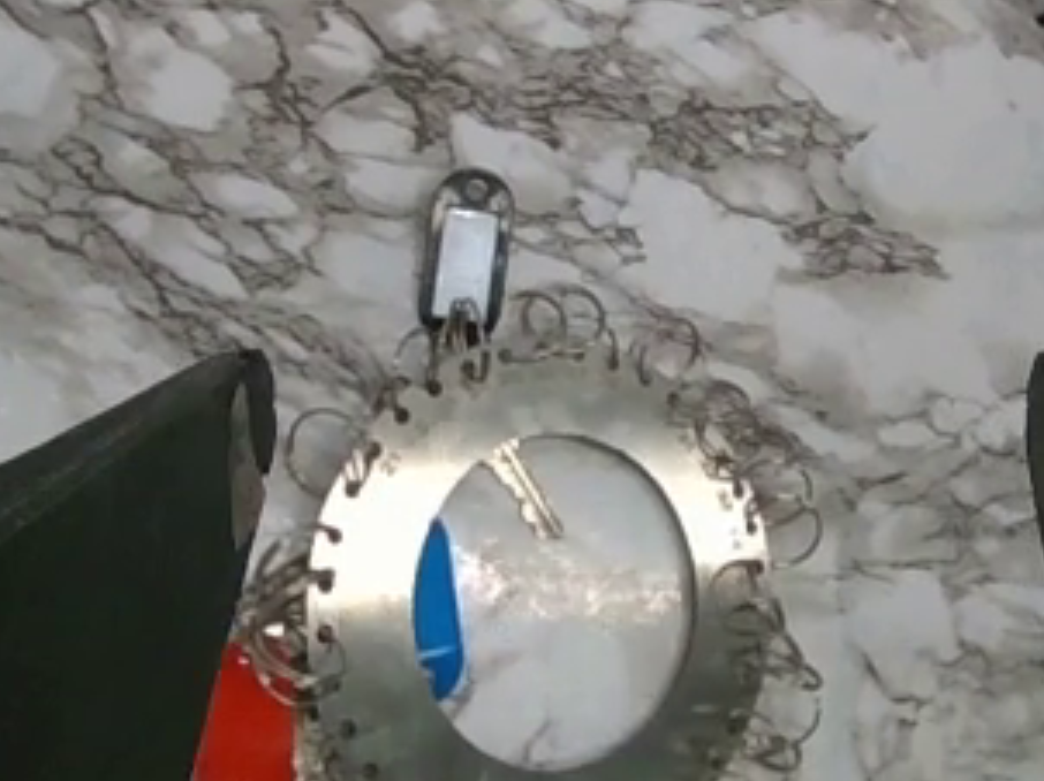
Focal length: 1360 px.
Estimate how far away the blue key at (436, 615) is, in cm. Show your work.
Real size: about 4.2 cm
Edges: (426, 531), (447, 699)
Apparent size = sqrt((447 - 426)^2 + (699 - 531)^2) = 169 px
Depth = focal length * real size / apparent size = 1360 * 4.2 / 169 = 33.8 cm
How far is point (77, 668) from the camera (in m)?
0.10
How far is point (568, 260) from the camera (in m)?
0.39
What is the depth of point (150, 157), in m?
0.33
